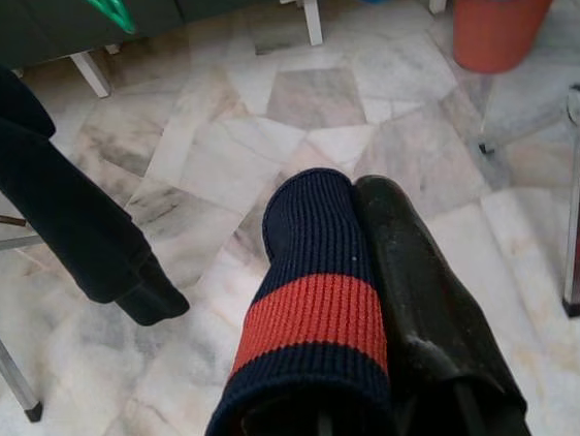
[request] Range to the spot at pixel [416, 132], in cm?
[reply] 106.5 centimetres
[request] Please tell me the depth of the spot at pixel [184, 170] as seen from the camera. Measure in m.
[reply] 1.155 metres
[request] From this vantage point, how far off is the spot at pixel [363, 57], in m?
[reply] 1.260 metres
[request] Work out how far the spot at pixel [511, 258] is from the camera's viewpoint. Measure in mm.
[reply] 850 millimetres
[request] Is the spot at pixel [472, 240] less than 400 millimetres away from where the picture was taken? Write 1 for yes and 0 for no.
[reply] 0
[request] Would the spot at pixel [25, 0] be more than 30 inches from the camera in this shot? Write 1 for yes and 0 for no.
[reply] 1
